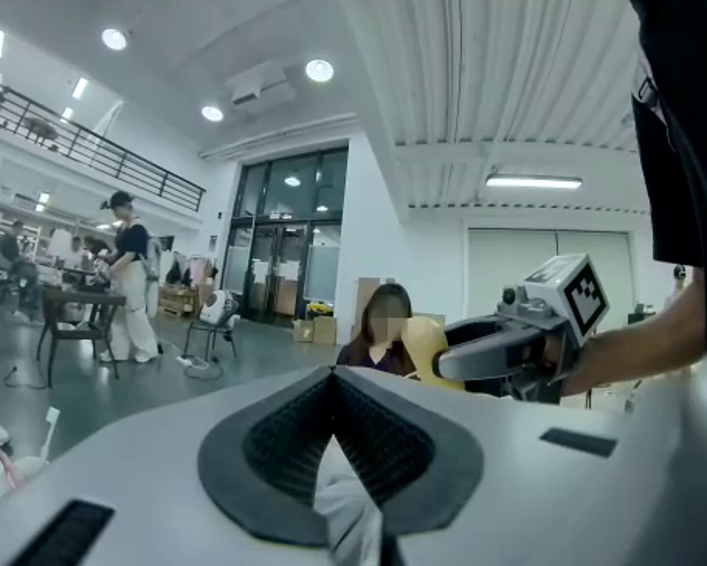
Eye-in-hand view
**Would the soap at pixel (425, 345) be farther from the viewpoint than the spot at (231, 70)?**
No.

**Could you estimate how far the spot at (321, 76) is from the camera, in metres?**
3.601

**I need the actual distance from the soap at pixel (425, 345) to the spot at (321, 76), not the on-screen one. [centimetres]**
540.5

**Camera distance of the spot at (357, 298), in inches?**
169.5

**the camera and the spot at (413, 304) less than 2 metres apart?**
No.

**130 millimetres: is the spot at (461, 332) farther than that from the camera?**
Yes.

